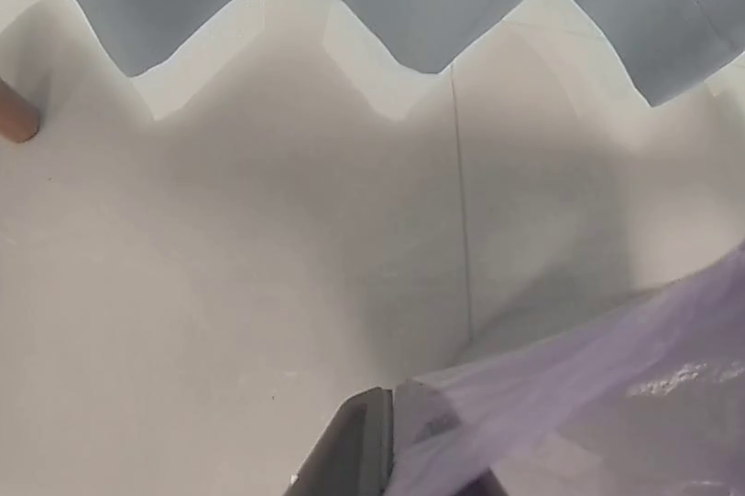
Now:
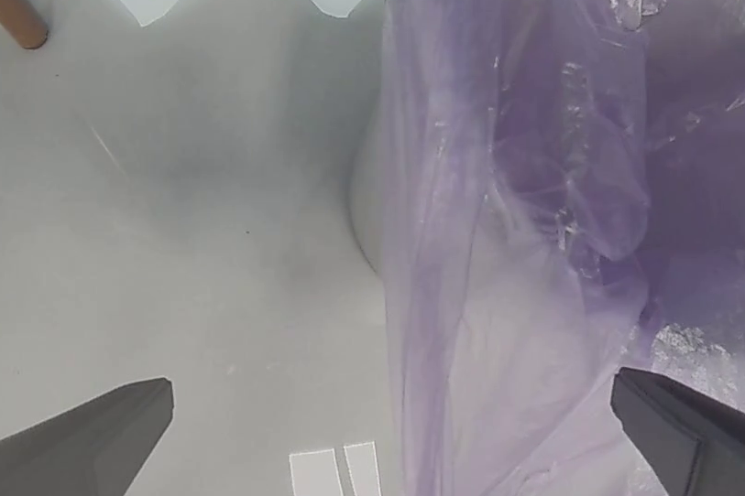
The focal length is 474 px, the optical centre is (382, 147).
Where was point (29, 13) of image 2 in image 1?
[17, 103]
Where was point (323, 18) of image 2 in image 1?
[376, 117]
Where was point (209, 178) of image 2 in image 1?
[226, 333]
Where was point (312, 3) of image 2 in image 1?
[362, 98]
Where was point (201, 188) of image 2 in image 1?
[216, 344]
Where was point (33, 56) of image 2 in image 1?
[26, 145]
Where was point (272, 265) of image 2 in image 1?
[297, 441]
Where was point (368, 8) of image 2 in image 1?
[430, 108]
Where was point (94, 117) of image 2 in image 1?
[91, 241]
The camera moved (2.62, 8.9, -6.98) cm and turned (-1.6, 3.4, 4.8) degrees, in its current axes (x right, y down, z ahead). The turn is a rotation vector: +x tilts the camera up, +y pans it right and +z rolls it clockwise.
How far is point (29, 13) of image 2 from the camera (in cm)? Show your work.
Match in image 1: (17, 103)
Lens distortion: too large to triangulate
Depth by eye ≈ 29.8 cm
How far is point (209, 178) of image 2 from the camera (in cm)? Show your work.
Match in image 1: (226, 333)
Lens distortion: too large to triangulate
Depth by eye ≈ 33.2 cm
